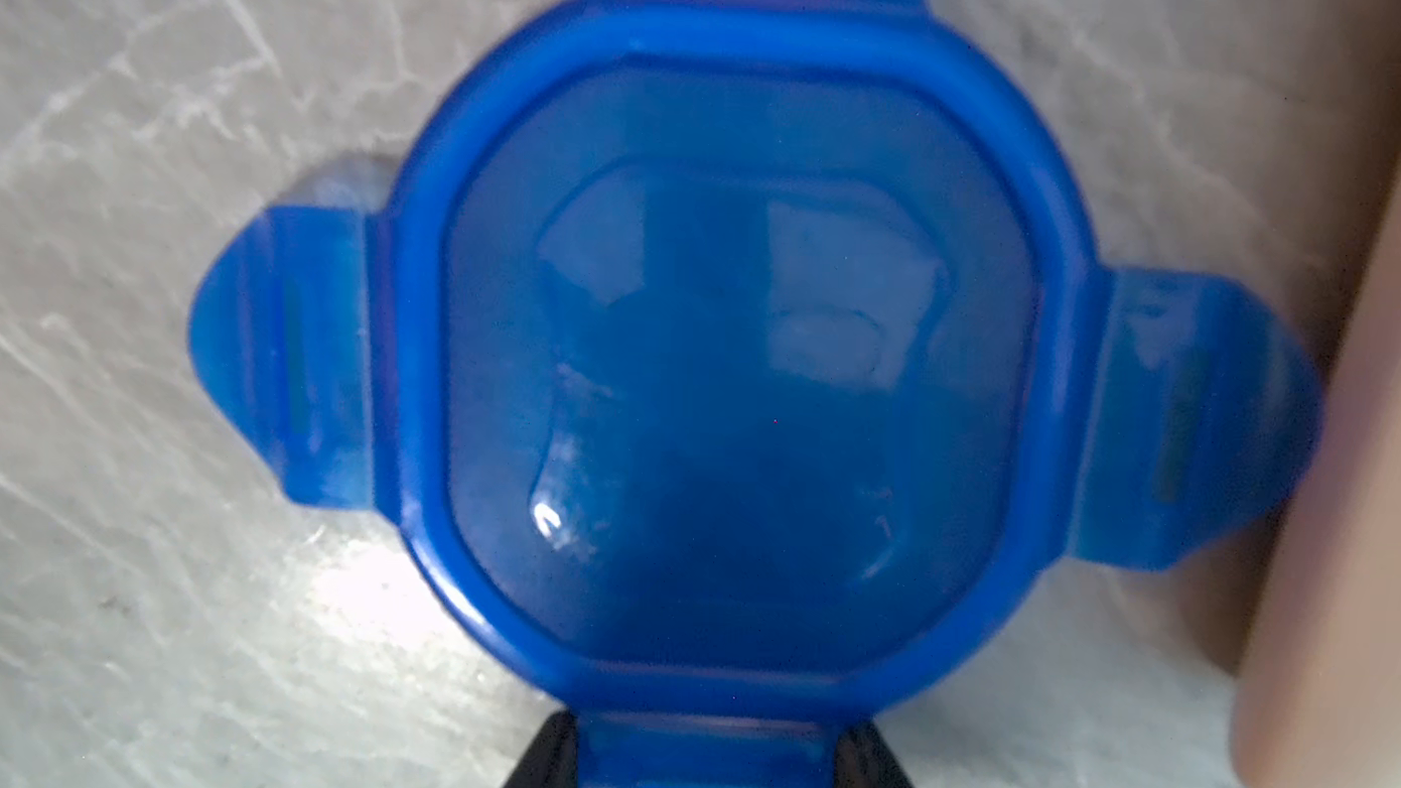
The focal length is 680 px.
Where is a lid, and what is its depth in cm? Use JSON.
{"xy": [730, 359], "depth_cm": 8.2}
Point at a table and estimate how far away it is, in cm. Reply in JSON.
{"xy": [19, 294], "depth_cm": 8.5}
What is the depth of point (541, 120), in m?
0.076
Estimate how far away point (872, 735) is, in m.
0.087
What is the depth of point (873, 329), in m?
0.080
